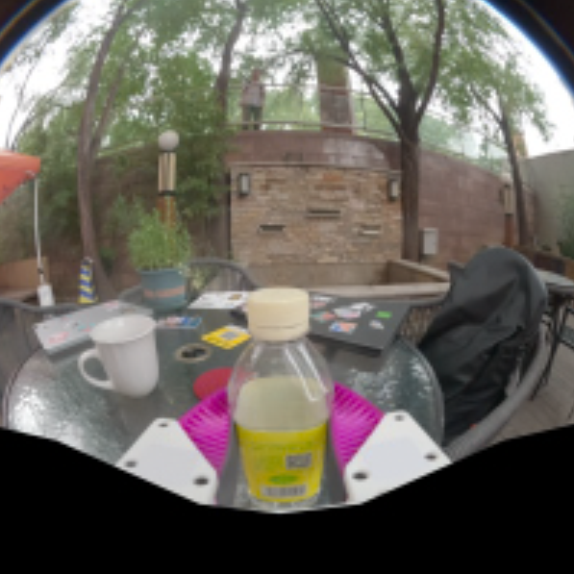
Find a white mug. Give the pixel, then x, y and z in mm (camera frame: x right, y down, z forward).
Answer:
(125, 353), at (-184, 77, 238)

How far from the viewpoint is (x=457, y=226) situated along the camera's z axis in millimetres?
3746

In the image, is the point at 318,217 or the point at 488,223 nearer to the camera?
the point at 318,217

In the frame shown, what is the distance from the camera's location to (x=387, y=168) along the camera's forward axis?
336.6cm

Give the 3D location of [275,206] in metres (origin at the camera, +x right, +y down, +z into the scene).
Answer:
(-0.152, -1.082, 3.262)

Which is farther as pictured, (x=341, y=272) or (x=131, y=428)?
(x=341, y=272)

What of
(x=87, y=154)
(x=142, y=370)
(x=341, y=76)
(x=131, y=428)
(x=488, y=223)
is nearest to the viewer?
(x=131, y=428)

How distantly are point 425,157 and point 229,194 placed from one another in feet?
10.79

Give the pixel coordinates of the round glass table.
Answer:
(87, 402)

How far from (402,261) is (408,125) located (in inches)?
84.15

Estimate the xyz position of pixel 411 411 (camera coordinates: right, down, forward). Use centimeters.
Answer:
(15.0, 14.9, 24.9)

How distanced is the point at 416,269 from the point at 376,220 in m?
1.05

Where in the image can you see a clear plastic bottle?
(278, 411)

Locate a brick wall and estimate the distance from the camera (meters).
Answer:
(318, 209), 3.332 meters

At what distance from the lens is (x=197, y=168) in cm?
249.3

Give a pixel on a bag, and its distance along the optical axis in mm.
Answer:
[488,333], 368 mm

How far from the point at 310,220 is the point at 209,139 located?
5.598 feet

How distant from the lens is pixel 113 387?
0.827ft

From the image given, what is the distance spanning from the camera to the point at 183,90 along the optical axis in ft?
7.22

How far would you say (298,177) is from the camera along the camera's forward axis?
320.1 centimetres

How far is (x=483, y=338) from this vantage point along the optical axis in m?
0.37

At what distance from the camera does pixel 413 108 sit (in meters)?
2.73
